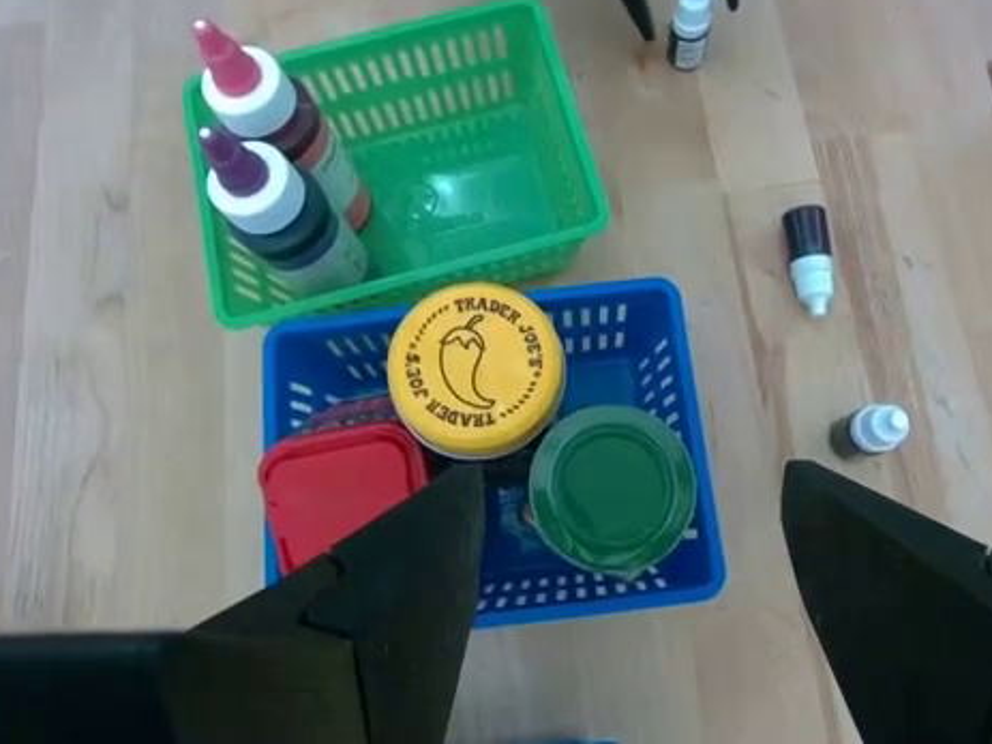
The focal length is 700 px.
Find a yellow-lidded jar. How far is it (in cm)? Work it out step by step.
Position in the image: (481, 369)
Endpoints: (386, 370), (564, 370)
Span in the image = 564 - 386 = 178 px
Physical span ≈ 4.9 cm
Depth = focal length * physical span / span in the image = 700 * 4.9 / 178 = 19.3 cm
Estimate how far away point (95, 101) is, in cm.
34.1
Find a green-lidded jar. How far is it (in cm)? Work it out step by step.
Position in the image: (611, 487)
Endpoints: (611, 406), (611, 577)
Span in the image = 577 - 406 = 171 px
Physical span ≈ 4.5 cm
Depth = focal length * physical span / span in the image = 700 * 4.5 / 171 = 18.4 cm
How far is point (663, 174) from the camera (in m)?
0.325
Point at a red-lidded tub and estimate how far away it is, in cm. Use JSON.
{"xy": [341, 498], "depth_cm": 19.6}
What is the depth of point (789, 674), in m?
0.270
